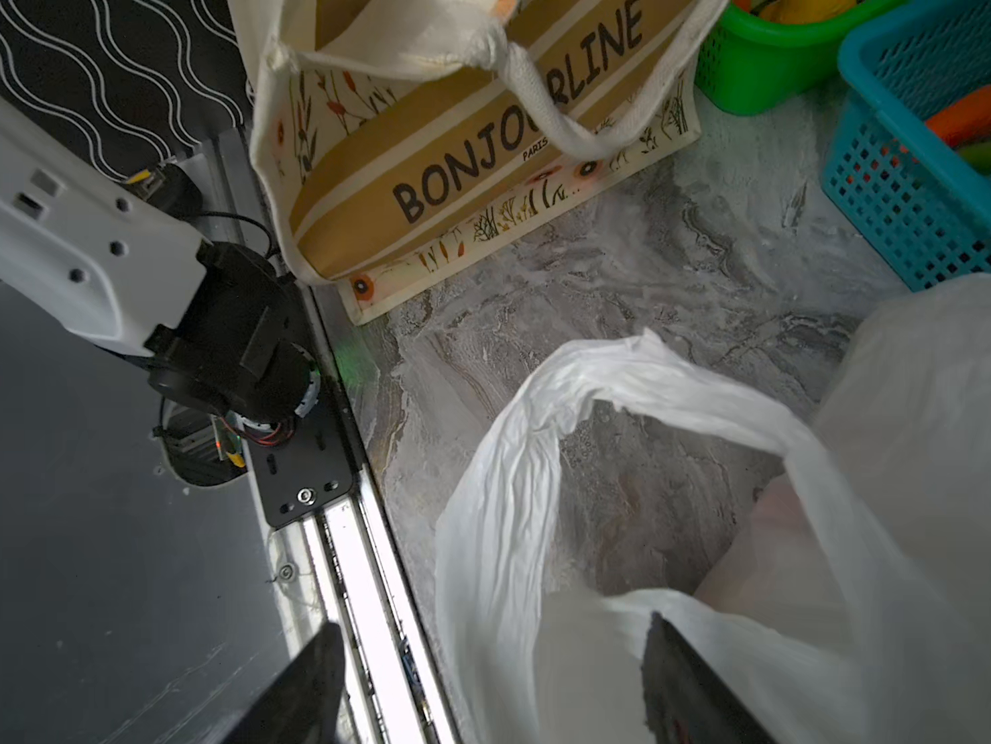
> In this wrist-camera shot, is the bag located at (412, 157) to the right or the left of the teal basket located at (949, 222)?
left
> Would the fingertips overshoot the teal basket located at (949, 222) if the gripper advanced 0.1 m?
no
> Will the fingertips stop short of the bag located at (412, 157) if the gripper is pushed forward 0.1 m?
yes
